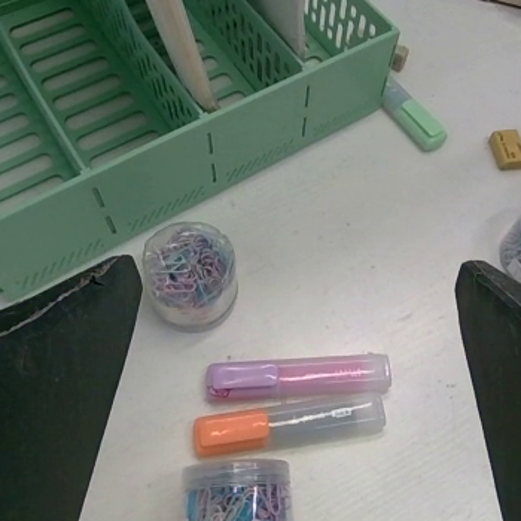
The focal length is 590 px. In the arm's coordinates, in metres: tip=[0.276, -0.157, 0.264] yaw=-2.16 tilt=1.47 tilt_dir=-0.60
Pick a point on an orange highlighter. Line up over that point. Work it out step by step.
Orange highlighter: pixel (292, 424)
Going straight down, the gripper lands at: (270, 458)
Gap right in the picture ≈ 0.013 m
Gap up in the picture ≈ 0.017 m
Picture right, in the arm's axes = (cos(yaw), sin(yaw)) = (cos(-2.16), sin(-2.16)) = (-0.556, -0.831)
Picture up, in the arm's axes = (-sin(yaw), cos(yaw)) = (0.831, -0.556)
Move = gap right × picture right + gap up × picture up = 0.013 × (-0.556, -0.831) + 0.017 × (0.831, -0.556) = (0.007, -0.020) m
Goal = tip + move = (0.276, -0.157) + (0.007, -0.020) = (0.283, -0.177) m
Distance to move = √(0.007² + (-0.020)²) = 0.021 m
Lined up before moving (within 0.02 m)? 0.021 ≥ 0.02, so no
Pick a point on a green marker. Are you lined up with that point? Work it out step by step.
Green marker: pixel (414, 121)
Going straight down, the gripper lands at: (270, 458)
Gap right in the picture ≈ 0.105 m
Gap up in the picture ≈ 0.258 m
Picture right, in the arm's axes = (cos(yaw), sin(yaw)) = (cos(-2.16), sin(-2.16)) = (-0.556, -0.831)
Picture up, in the arm's axes = (-sin(yaw), cos(yaw)) = (0.831, -0.556)
Move = gap right × picture right + gap up × picture up = 0.105 × (-0.556, -0.831) + 0.258 × (0.831, -0.556) = (0.156, -0.231) m
Goal = tip + move = (0.276, -0.157) + (0.156, -0.231) = (0.432, -0.388) m
Distance to move = √(0.156² + (-0.231)²) = 0.279 m
Lined up (within 0.02 m)? 0.279 ≥ 0.02, so no
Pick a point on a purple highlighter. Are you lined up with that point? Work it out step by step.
Purple highlighter: pixel (298, 375)
Going straight down, the gripper lands at: (270, 458)
Gap right in the picture ≈ 0.015 m
Gap up in the picture ≈ 0.046 m
Picture right, in the arm's axes = (cos(yaw), sin(yaw)) = (cos(-2.16), sin(-2.16)) = (-0.556, -0.831)
Picture up, in the arm's axes = (-sin(yaw), cos(yaw)) = (0.831, -0.556)
Move = gap right × picture right + gap up × picture up = 0.015 × (-0.556, -0.831) + 0.046 × (0.831, -0.556) = (0.030, -0.038) m
Goal = tip + move = (0.276, -0.157) + (0.030, -0.038) = (0.306, -0.195) m
Distance to move = √(0.030² + (-0.038)²) = 0.048 m
Lined up (within 0.02 m)? 0.048 ≥ 0.02, so no
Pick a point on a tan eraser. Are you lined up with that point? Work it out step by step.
Tan eraser: pixel (508, 151)
Going straight down, the gripper lands at: (270, 458)
Gap right in the picture ≈ 0.181 m
Gap up in the picture ≈ 0.235 m
Picture right, in the arm's axes = (cos(yaw), sin(yaw)) = (cos(-2.16), sin(-2.16)) = (-0.556, -0.831)
Picture up, in the arm's axes = (-sin(yaw), cos(yaw)) = (0.831, -0.556)
Move = gap right × picture right + gap up × picture up = 0.181 × (-0.556, -0.831) + 0.235 × (0.831, -0.556) = (0.095, -0.281) m
Goal = tip + move = (0.276, -0.157) + (0.095, -0.281) = (0.371, -0.438) m
Distance to move = √(0.095² + (-0.281)²) = 0.297 m
Lined up (within 0.02 m)? 0.297 ≥ 0.02, so no
